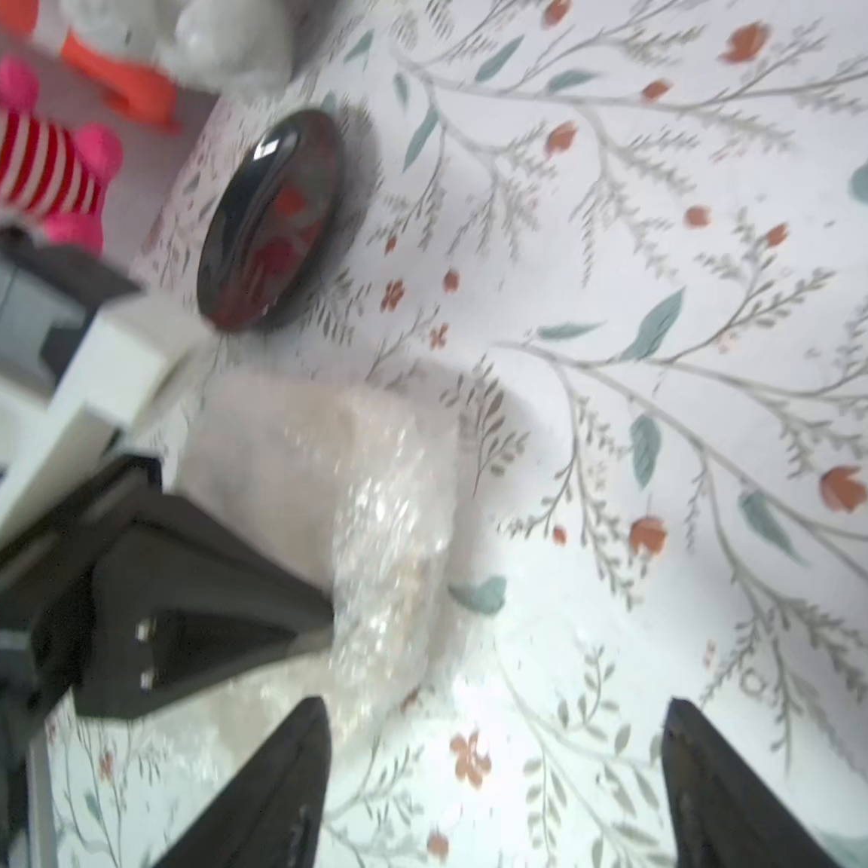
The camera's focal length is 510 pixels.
Checking alignment with the bubble wrap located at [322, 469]: does the arm go left or right?

left

How far away from the viewer does the bubble wrap sit?

~0.203 m

